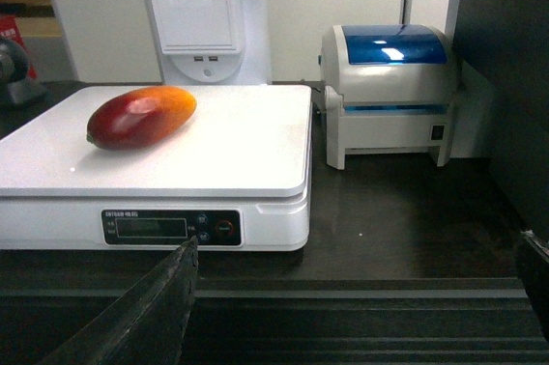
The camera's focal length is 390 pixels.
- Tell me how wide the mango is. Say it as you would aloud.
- Six centimetres.
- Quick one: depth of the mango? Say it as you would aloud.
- Thirty-nine centimetres.
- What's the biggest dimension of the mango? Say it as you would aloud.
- Eleven centimetres.
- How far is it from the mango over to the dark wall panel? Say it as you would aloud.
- Thirty-six centimetres.
